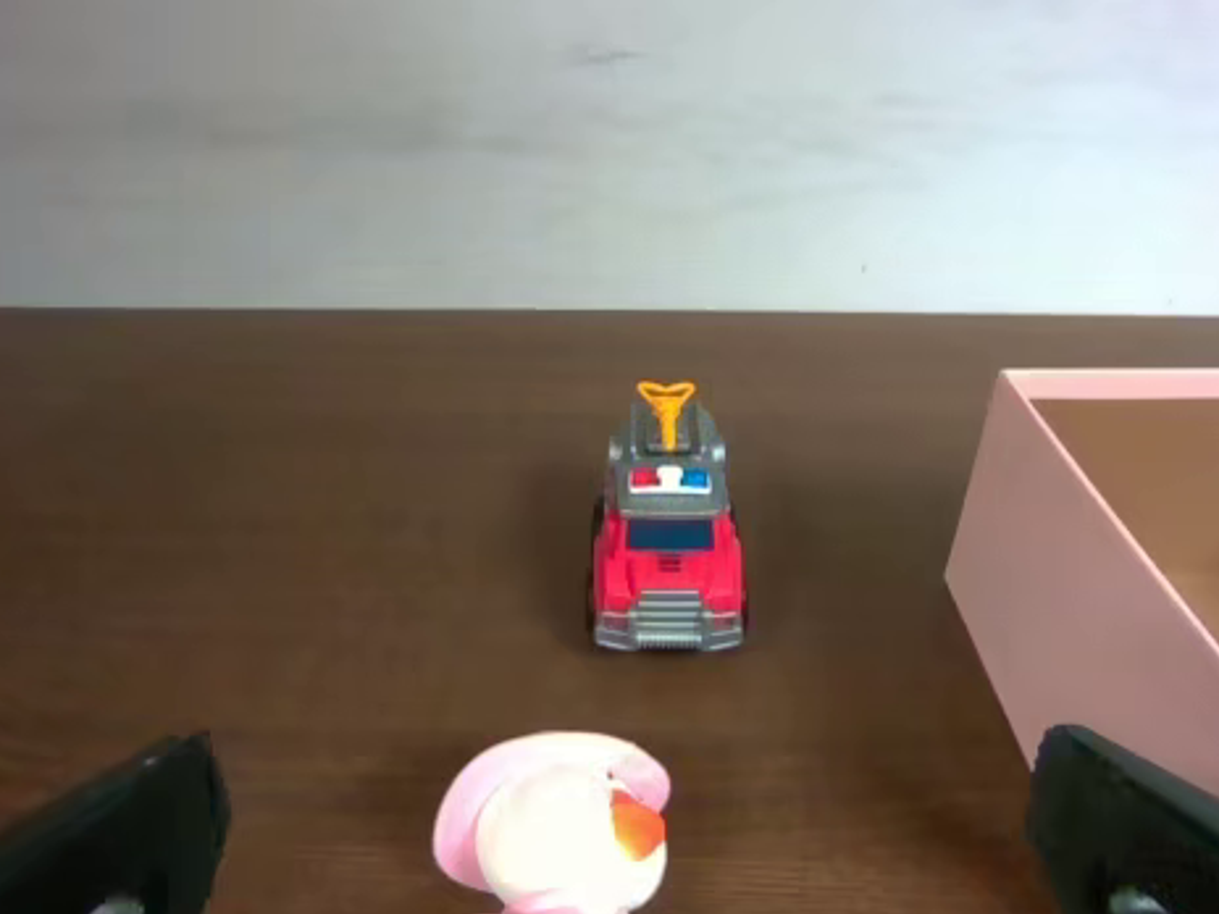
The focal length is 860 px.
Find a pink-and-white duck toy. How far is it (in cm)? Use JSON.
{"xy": [553, 826], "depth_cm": 23.0}
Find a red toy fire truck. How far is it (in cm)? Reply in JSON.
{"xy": [668, 589], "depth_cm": 32.4}
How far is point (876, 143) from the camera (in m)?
0.562
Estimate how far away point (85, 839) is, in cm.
7.2
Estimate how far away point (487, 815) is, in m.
0.235
